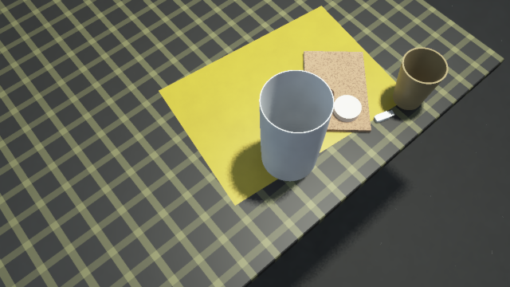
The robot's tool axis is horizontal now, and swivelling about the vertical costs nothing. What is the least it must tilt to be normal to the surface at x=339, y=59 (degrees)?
90 deg
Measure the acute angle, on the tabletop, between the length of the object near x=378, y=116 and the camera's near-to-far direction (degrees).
69 deg
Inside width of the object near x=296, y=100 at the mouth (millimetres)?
112 millimetres
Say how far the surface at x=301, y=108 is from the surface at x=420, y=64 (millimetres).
266 millimetres
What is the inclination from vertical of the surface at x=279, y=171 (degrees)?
2 deg
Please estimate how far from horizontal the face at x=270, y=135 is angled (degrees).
89 deg
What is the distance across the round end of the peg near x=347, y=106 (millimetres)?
55 millimetres
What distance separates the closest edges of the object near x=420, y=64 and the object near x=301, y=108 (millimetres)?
183 millimetres
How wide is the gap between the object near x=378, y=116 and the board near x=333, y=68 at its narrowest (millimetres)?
9 millimetres
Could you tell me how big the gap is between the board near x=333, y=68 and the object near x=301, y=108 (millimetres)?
10 millimetres
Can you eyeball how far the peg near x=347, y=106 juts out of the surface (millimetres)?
14 millimetres
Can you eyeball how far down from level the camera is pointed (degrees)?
63 deg
